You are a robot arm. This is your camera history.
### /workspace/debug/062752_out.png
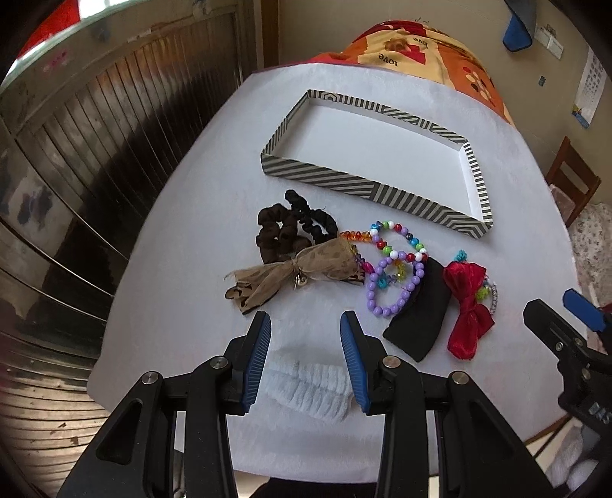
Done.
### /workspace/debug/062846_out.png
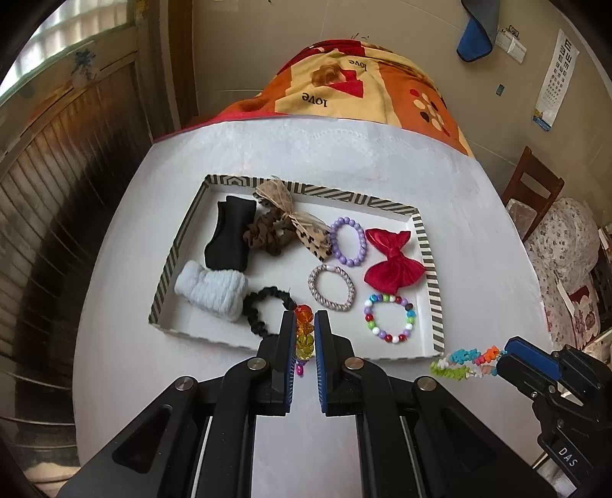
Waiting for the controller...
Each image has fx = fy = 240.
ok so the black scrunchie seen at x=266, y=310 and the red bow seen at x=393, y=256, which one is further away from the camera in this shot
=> the red bow
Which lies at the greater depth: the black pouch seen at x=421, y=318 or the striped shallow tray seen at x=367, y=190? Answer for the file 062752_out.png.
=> the striped shallow tray
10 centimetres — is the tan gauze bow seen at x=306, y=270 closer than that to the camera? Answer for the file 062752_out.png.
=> no
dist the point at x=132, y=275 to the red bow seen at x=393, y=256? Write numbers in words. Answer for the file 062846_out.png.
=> thirty-six centimetres
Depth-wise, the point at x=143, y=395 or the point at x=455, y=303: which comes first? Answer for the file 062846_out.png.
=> the point at x=143, y=395
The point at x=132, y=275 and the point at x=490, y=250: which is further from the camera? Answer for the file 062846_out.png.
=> the point at x=490, y=250
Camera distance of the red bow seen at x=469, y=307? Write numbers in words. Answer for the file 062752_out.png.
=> twenty-one centimetres
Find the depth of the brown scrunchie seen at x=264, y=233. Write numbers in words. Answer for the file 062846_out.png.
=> twenty-eight centimetres
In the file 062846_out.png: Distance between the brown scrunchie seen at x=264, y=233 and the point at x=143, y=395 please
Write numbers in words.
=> twenty-four centimetres
